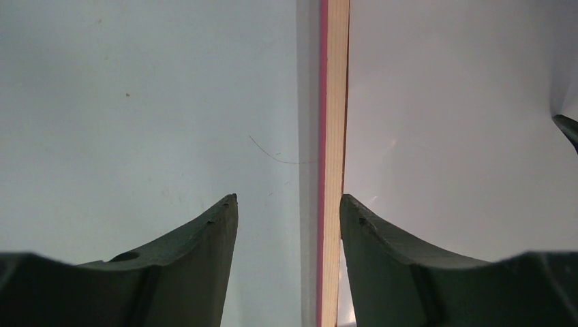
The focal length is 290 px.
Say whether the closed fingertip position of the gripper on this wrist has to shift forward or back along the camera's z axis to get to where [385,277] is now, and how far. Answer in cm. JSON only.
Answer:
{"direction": "back", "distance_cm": 7.2}

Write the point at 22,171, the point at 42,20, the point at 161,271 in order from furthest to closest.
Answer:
the point at 22,171 > the point at 42,20 > the point at 161,271

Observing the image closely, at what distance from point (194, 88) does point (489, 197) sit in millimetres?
293

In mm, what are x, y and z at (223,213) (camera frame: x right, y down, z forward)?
(-27, 20, 116)

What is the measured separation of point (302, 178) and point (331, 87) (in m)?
0.081

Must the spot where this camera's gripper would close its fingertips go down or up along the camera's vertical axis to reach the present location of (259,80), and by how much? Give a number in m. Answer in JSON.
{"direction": "up", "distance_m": 0.082}

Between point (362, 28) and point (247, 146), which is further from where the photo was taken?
point (247, 146)

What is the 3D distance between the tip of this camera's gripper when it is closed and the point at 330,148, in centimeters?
10.6

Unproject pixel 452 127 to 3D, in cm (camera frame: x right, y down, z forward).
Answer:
(14.1, -3.2, 25.4)

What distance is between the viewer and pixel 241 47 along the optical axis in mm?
209

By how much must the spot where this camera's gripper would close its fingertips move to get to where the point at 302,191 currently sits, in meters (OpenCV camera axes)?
(0.012, 0.005, 0.112)

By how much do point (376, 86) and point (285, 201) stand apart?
12.3cm

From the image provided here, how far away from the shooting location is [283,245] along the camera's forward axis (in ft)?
0.929

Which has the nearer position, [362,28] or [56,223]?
[362,28]

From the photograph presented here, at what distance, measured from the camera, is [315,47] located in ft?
0.705

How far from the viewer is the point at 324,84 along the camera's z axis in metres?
0.222

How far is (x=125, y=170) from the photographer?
0.233 m

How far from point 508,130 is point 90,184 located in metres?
0.361

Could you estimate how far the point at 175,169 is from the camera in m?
0.239

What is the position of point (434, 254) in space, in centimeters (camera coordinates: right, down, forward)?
(3.6, 2.3, 7.3)

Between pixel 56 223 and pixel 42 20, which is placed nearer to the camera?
pixel 42 20

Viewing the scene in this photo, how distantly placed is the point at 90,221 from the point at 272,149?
0.166 meters

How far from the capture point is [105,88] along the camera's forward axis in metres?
0.208

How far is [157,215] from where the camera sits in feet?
0.829

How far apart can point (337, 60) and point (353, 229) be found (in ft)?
0.463

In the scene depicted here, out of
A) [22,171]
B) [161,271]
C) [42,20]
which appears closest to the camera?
[161,271]

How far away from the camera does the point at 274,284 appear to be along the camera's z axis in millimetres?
301
